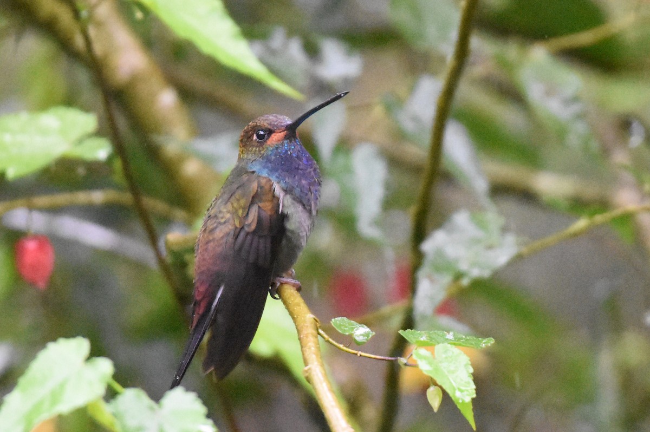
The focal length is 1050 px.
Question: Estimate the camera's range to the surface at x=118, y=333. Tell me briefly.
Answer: Depth: 64.4 cm.

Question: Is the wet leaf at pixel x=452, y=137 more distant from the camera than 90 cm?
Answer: no

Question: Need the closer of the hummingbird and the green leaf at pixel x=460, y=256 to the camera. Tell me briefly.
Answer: The hummingbird is nearer the lens.

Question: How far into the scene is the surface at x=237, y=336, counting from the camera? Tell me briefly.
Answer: I'd say 33.7 cm.

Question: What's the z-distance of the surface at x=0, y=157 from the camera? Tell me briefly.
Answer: The camera is 38.3 cm from the surface at x=0, y=157.

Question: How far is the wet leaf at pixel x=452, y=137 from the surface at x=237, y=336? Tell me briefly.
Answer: 19.4 cm or so.

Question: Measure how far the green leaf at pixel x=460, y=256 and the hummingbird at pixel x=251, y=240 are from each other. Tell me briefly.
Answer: Approximately 10.4 cm.

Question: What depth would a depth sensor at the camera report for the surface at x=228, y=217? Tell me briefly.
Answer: 36.6 cm, roughly.

